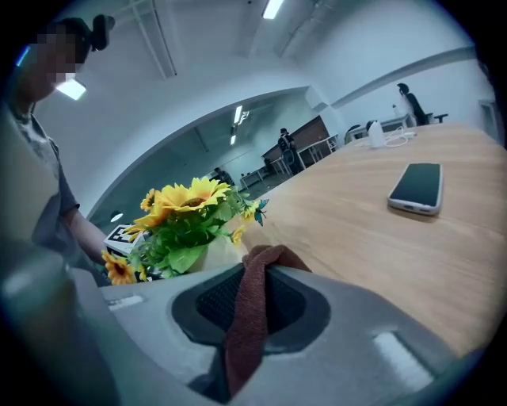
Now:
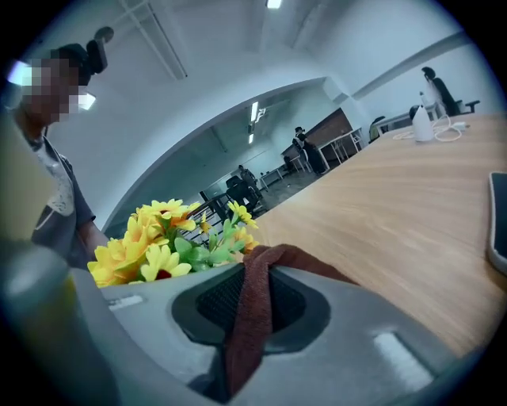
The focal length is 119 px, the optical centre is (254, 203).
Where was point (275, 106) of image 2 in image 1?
[258, 110]
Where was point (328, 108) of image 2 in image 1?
[308, 115]
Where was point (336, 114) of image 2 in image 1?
[315, 121]
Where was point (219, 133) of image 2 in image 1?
[202, 133]
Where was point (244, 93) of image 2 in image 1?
[230, 97]
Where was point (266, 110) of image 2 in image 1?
[249, 113]
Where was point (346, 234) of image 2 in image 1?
[305, 204]
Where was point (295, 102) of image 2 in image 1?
[277, 108]
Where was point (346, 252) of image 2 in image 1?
[304, 212]
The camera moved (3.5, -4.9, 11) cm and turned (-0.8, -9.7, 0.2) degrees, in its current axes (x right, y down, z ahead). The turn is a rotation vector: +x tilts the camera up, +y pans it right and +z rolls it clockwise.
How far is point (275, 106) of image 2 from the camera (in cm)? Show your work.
In image 1: (258, 110)
Lens distortion: too large to triangulate
Depth ≈ 356.2 cm
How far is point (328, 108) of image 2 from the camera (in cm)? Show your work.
In image 1: (308, 115)
Lens distortion: too large to triangulate
Depth ≈ 246.6 cm
